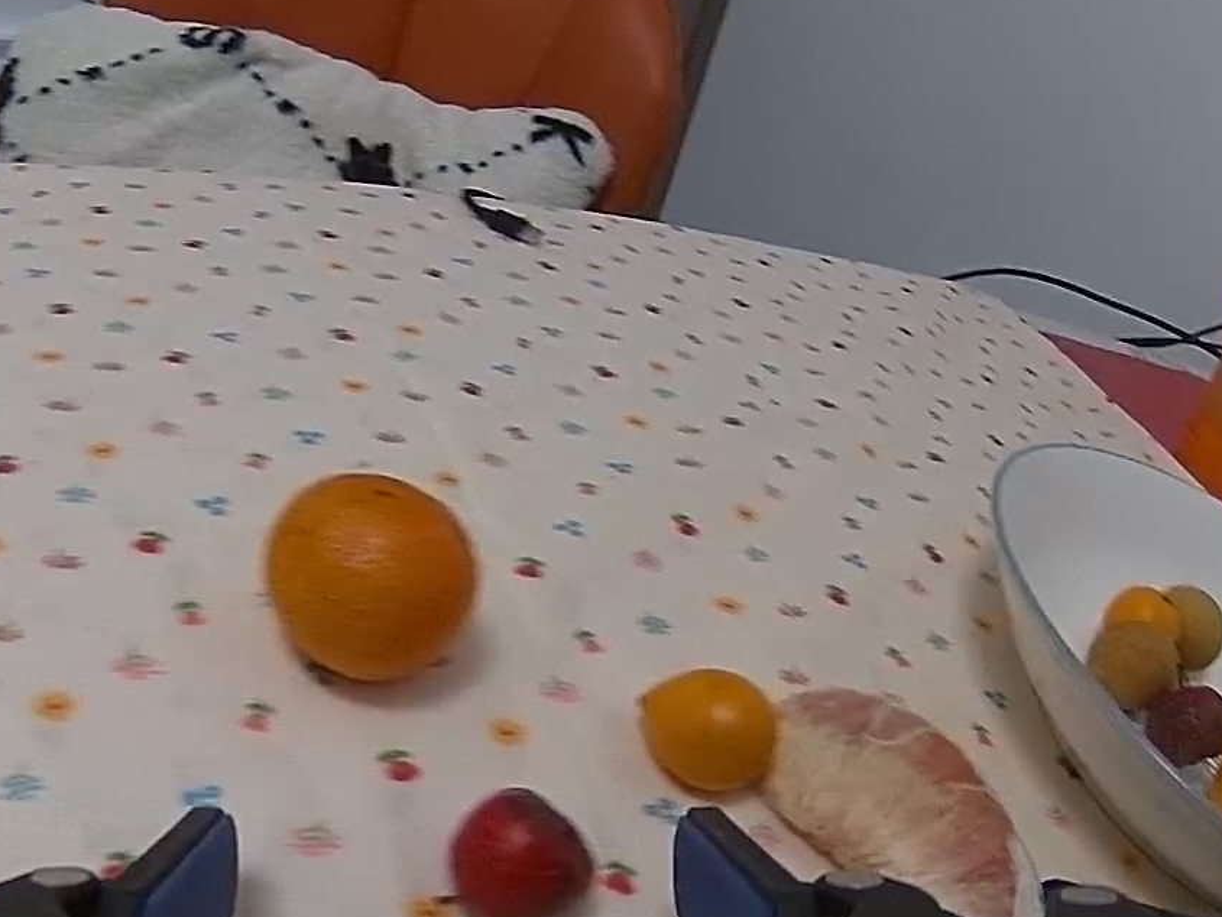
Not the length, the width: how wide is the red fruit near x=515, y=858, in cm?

About 2.2cm.

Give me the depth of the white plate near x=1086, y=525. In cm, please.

About 30.6cm.

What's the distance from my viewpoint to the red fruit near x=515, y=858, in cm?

About 16.7cm.

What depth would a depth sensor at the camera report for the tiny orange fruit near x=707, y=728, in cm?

About 20.8cm.

